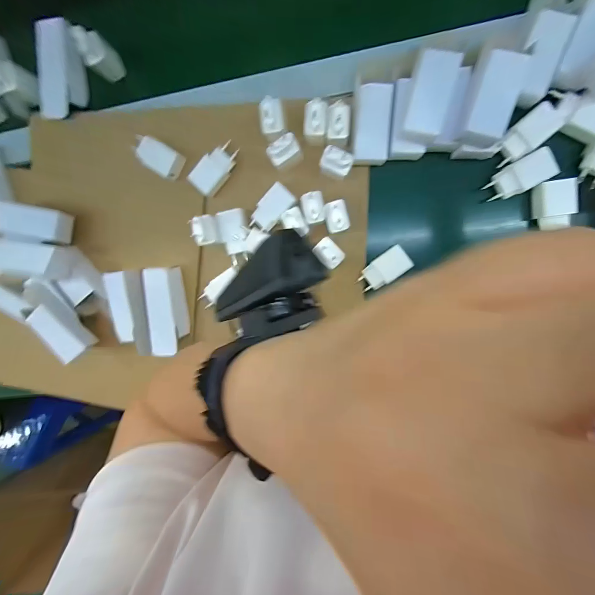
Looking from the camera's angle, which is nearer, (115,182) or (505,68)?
(505,68)

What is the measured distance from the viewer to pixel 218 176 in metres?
0.426

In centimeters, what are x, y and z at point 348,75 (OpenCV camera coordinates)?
(7.2, -31.5, 42.1)

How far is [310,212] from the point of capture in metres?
0.368

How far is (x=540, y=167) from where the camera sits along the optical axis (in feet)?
1.227

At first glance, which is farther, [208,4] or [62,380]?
[62,380]

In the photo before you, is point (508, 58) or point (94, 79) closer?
point (508, 58)

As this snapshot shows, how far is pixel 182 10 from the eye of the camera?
56.6cm

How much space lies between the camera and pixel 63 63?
0.432m

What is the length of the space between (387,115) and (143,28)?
502 mm

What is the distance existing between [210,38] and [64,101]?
340 mm

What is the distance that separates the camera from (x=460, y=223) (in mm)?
435

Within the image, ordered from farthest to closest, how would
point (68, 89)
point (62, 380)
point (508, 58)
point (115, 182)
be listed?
point (62, 380)
point (115, 182)
point (68, 89)
point (508, 58)

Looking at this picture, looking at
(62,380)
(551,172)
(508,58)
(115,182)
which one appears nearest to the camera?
(508,58)

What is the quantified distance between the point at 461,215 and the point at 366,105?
0.203m

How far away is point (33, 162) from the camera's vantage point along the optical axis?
48.4 cm

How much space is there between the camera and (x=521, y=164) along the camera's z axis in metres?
0.380

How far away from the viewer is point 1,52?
1.514ft

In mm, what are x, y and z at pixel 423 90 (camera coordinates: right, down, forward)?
(145, -237, 339)

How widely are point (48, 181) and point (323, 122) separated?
1.543 feet

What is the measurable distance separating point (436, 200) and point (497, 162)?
0.082m

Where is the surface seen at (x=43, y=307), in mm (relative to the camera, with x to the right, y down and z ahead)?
(-371, 15, 433)

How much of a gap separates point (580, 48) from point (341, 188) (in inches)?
12.16
